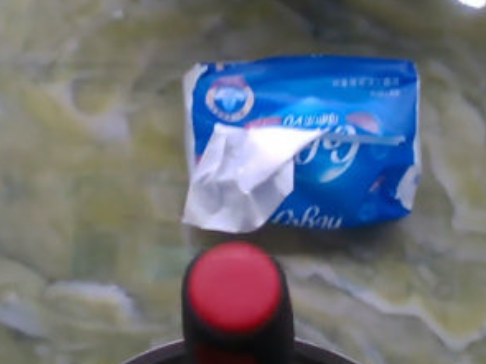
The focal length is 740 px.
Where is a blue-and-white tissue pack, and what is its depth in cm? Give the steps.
Position in the image: (303, 121)
Edge pixels: (187, 147), (418, 138)
Size in pixels = sqrt((418 - 187)^2 + (147 - 138)^2) = 231 px
Actual size ≈ 14.1 cm
Depth = focal length * actual size / size in pixels = 740 * 14.1 / 231 = 45.2 cm
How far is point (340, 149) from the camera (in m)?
0.448
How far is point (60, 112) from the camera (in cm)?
49.4
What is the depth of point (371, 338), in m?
0.489
